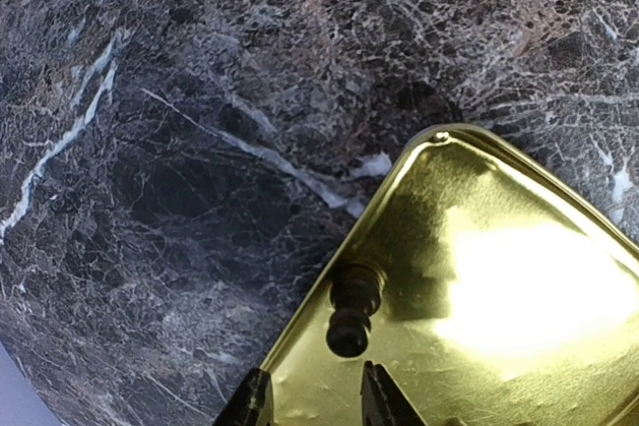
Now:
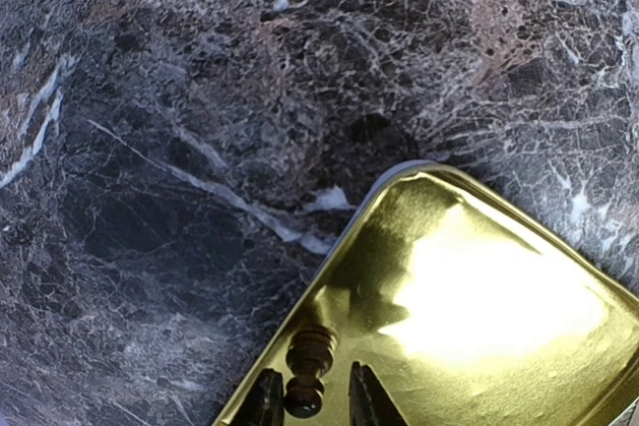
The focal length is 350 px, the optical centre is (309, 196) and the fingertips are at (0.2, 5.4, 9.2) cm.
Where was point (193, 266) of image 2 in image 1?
[238, 232]
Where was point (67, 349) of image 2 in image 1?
[105, 319]
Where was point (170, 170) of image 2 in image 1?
[220, 135]
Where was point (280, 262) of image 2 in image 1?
[326, 229]
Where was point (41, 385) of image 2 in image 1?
[76, 357]
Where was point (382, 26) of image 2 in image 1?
out of view
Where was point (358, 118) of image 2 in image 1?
[404, 86]
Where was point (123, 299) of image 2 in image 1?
[166, 266]
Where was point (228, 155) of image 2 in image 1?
[278, 120]
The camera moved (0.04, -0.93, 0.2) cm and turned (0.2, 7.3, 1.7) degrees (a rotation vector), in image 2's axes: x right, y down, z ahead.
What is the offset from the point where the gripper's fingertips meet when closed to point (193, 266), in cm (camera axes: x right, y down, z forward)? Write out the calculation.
Match in image 1: (238, 232)
Lens distortion: too large to triangulate
Depth by eye ≈ 10.5 cm
Right of the camera ≈ -3.7 cm
Down from the camera ≈ 2.2 cm
Offset = (right, down, depth) - fingertips = (-3.7, 2.2, 10.5) - (0.2, 5.4, 9.2) = (-3.9, -3.2, 1.3) cm
Would closing now pinch that exact spot? no
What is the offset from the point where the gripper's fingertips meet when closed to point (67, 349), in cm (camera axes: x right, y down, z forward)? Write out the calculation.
Match in image 1: (105, 319)
Lens distortion: too large to triangulate
Depth by eye ≈ 12.9 cm
Right of the camera ≈ -11.7 cm
Down from the camera ≈ 7.4 cm
Offset = (right, down, depth) - fingertips = (-11.7, 7.4, 12.9) - (0.2, 5.4, 9.2) = (-11.9, 2.0, 3.7) cm
Would closing now pinch that exact spot? no
